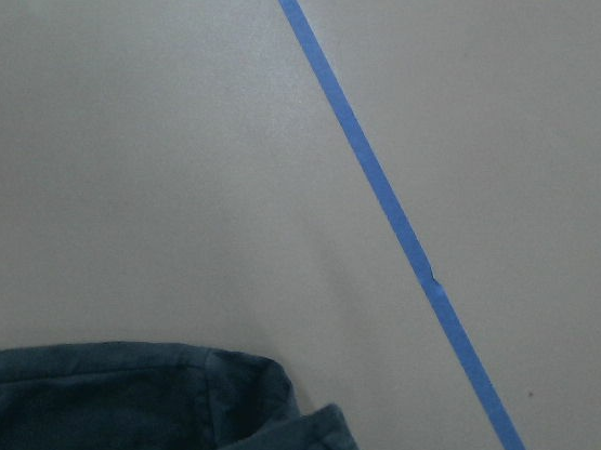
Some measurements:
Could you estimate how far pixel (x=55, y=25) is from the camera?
About 29.3 cm
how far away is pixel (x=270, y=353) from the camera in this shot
About 26.5 cm
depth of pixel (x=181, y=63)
About 29.2 cm
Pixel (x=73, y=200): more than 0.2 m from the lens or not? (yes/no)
Yes
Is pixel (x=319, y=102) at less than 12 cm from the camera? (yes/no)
No
